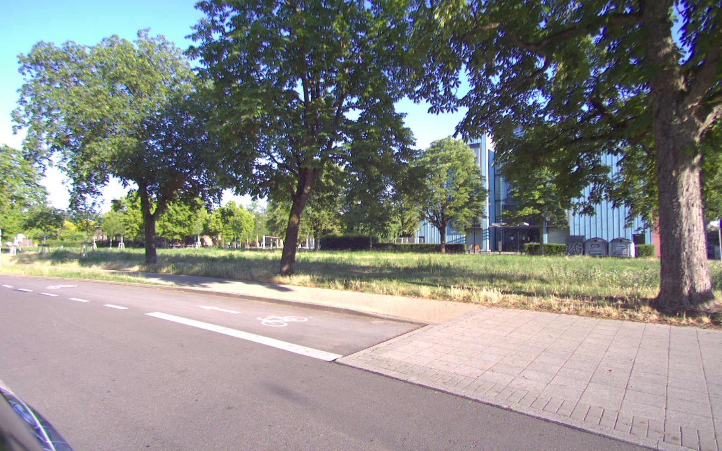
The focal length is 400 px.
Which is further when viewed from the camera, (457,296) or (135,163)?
(135,163)

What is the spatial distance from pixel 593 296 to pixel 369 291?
15.7 ft

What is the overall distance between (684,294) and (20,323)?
37.6 ft

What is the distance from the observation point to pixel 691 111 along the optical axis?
21.3ft

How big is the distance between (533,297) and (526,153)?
187 inches

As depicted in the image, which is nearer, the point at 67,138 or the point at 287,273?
the point at 287,273

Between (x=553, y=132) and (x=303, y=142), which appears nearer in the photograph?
(x=303, y=142)

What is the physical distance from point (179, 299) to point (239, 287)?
1746 millimetres

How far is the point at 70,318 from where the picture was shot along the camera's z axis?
736 centimetres

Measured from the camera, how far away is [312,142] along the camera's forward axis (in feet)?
35.8

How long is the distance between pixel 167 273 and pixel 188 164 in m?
5.02

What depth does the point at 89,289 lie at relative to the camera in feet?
40.1

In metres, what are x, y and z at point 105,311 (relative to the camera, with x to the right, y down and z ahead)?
(-5.26, 1.72, 8.05)

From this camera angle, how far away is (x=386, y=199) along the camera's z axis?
1532 centimetres

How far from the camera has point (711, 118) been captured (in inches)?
256

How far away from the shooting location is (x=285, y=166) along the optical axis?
49.2ft

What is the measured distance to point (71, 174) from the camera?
17.0 meters

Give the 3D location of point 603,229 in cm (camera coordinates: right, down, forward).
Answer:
(2481, 41, 4109)

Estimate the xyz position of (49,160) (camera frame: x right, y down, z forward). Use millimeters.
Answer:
(-13072, -2646, 16413)

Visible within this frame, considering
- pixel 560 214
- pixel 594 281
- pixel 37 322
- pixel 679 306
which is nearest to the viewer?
pixel 679 306

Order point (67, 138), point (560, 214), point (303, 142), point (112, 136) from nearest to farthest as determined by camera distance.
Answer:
point (303, 142), point (67, 138), point (112, 136), point (560, 214)

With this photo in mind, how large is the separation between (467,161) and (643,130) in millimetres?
26139

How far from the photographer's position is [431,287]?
10.2 m
